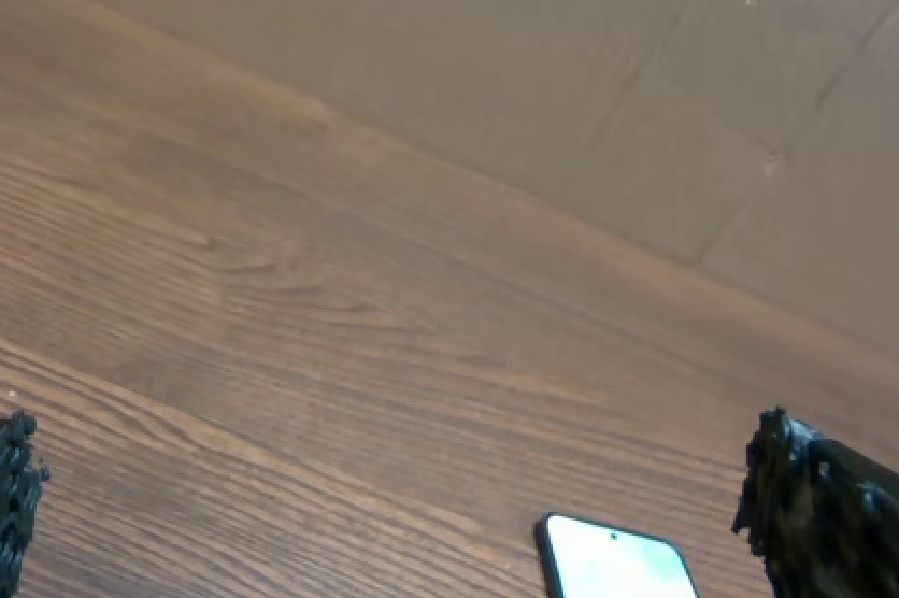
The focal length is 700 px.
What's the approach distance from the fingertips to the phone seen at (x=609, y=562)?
5.5 inches

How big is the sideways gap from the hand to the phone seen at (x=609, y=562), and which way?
4.3 inches right

